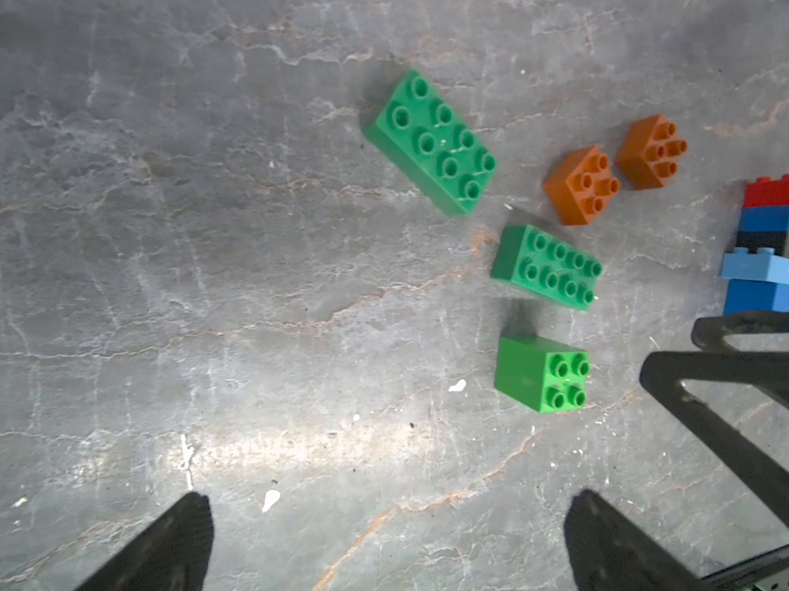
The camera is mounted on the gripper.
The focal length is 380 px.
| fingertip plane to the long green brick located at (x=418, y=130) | 12.7 cm |
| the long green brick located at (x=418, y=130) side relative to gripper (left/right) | right |
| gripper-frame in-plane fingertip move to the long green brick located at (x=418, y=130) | 1.5 cm right, 7.2 cm up |
